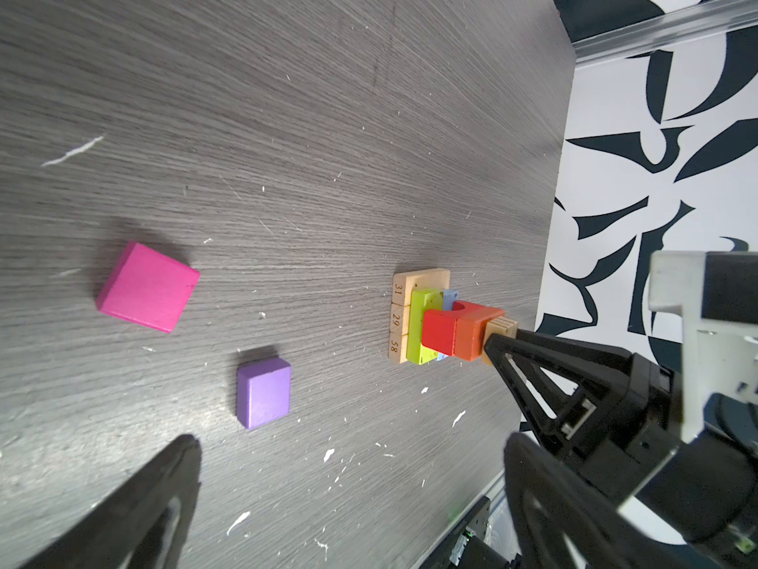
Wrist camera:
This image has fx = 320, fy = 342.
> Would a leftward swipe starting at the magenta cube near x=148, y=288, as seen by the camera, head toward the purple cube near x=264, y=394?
no
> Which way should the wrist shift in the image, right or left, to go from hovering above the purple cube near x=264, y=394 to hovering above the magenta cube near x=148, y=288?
left
